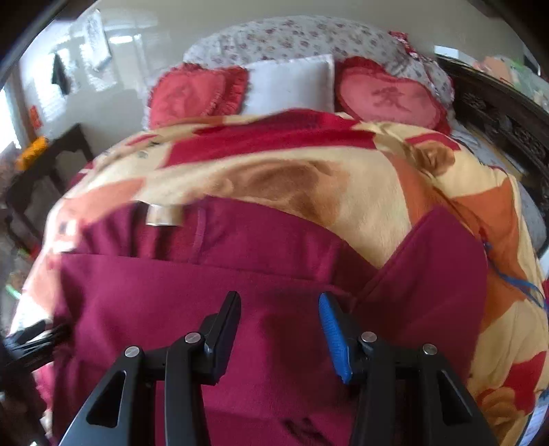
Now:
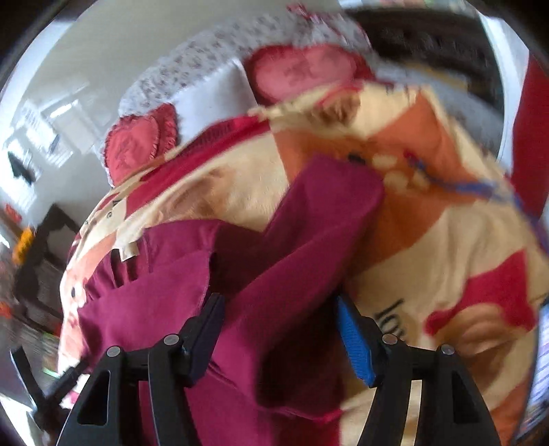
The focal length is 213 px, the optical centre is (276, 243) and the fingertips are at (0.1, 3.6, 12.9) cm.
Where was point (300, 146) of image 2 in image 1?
[420, 184]
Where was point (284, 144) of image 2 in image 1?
[403, 173]
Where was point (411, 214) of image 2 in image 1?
[492, 294]
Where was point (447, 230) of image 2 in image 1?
[513, 319]
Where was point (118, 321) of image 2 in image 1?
[115, 297]
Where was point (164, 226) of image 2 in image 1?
[242, 205]
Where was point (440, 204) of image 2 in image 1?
[508, 293]
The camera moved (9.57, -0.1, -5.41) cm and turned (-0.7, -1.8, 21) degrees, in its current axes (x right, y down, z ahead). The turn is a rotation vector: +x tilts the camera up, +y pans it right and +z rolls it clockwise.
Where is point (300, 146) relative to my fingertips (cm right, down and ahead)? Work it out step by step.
Match in image 1: (420, 184)
Lens distortion: too large to triangulate
Depth by eye ≈ 23.1 cm
Right of the camera ≈ 2.8 cm
Down from the camera ≈ -11.5 cm
From the fingertips = (right, down, depth) - fingertips = (2.8, -11.5, 23.1) - (0.1, 3.6, 12.9) = (2.7, -15.1, 10.2) cm
Would closing now pinch that exact spot? no
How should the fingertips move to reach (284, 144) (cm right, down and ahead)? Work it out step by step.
Match in image 1: (403, 173)
Lens distortion: too large to triangulate
Depth by eye ≈ 23.8 cm
Right of the camera ≈ 0.9 cm
Down from the camera ≈ -12.1 cm
From the fingertips = (right, down, depth) - fingertips = (0.9, -12.1, 23.8) - (0.1, 3.6, 12.9) = (0.8, -15.7, 10.9) cm
Would closing now pinch that exact spot? no
